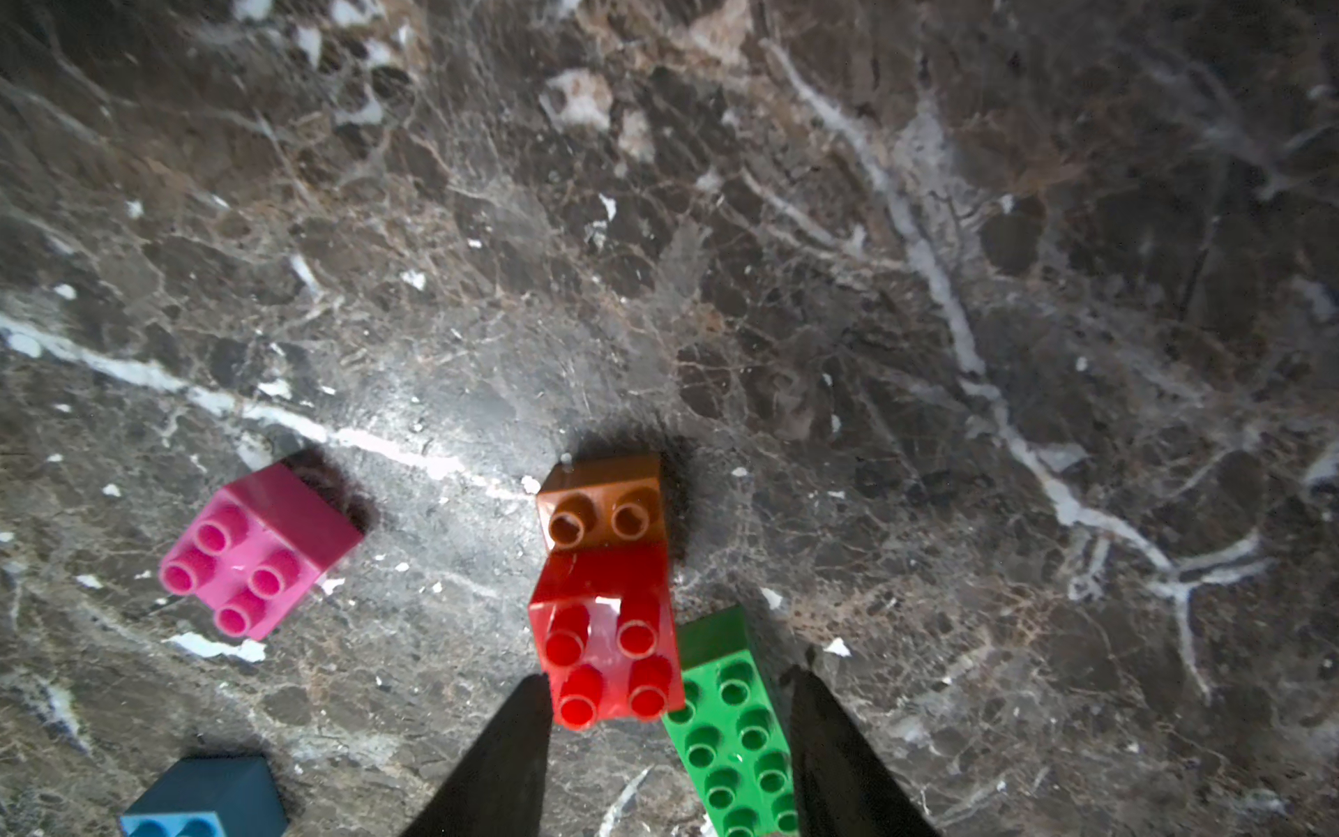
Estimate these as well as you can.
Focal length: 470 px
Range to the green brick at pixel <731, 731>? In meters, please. I'd estimate 0.137 m.
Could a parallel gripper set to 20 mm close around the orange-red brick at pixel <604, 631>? No.
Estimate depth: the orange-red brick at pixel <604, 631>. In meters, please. It's 0.106 m away.
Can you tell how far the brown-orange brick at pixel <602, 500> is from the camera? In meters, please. It's 0.118 m away.
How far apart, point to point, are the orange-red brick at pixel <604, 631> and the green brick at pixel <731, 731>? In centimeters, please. Estimated: 6.0 cm.
